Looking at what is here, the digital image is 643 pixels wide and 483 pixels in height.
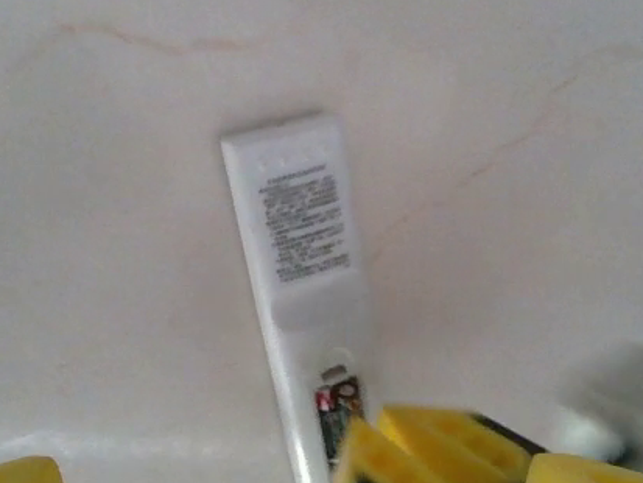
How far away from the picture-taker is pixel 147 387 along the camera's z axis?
9.97 inches

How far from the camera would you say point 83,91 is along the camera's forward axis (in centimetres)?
21.5

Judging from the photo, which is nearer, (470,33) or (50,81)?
(50,81)

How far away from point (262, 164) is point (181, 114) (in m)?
0.036

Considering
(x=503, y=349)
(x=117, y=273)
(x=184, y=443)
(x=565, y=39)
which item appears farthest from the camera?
(x=503, y=349)

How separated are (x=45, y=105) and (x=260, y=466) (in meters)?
0.185

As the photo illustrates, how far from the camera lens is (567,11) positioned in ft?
0.947

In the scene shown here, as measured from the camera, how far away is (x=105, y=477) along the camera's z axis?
256mm

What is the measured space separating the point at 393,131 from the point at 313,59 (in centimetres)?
4.8

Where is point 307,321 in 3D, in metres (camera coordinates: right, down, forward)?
(-0.006, 0.033, 0.255)

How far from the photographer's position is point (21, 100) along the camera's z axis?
20.8 centimetres

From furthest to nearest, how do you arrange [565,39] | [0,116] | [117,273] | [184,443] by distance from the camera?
[565,39]
[184,443]
[117,273]
[0,116]

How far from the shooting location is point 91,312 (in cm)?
23.6

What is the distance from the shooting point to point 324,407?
0.883 ft

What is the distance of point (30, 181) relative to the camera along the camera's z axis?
21.5 centimetres

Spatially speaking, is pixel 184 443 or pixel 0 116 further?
pixel 184 443

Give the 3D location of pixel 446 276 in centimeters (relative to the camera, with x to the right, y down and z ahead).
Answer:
(6.0, 1.7, 30.0)

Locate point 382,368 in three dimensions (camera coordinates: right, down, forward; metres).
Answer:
(0.029, 0.062, 0.300)

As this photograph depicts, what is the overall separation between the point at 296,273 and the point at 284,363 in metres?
0.040

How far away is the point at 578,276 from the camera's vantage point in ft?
1.101

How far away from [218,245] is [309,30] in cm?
9.3

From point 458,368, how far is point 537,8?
0.176 m

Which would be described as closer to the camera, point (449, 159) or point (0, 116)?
point (0, 116)
